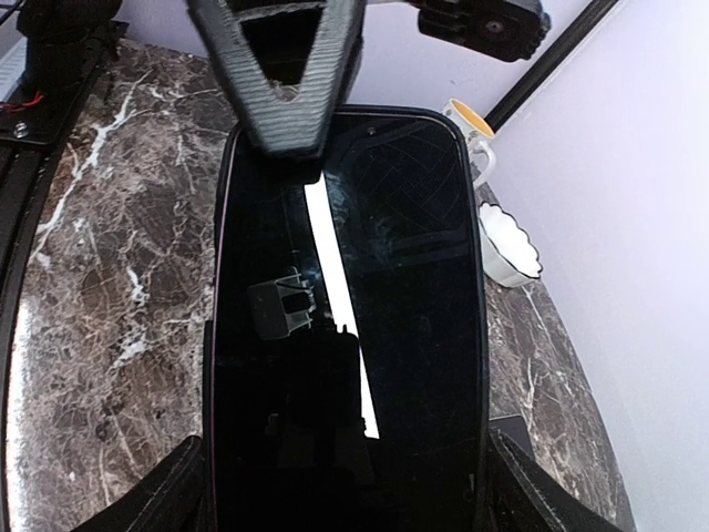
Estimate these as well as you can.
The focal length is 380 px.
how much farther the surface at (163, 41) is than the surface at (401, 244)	13.6 in
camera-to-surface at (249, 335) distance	3.7 in
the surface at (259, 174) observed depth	4.1 in
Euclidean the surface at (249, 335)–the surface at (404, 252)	1.8 in
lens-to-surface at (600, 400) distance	20.2 in
